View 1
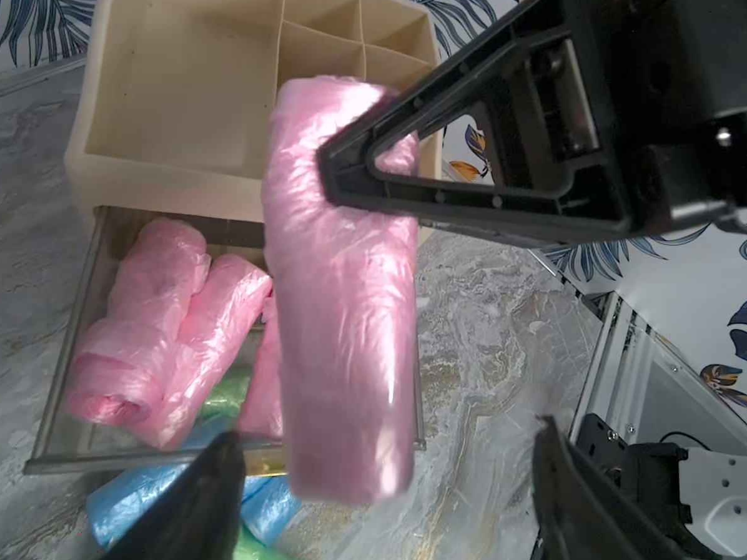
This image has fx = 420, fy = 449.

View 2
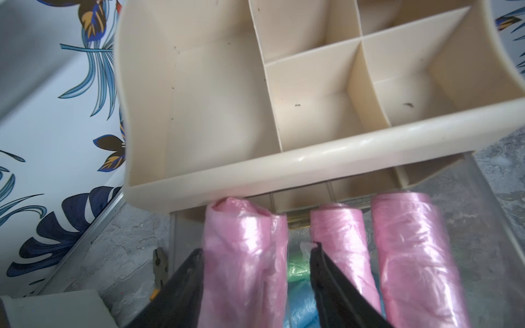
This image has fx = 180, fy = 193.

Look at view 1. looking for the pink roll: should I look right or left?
left
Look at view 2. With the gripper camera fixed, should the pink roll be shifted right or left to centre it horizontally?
left
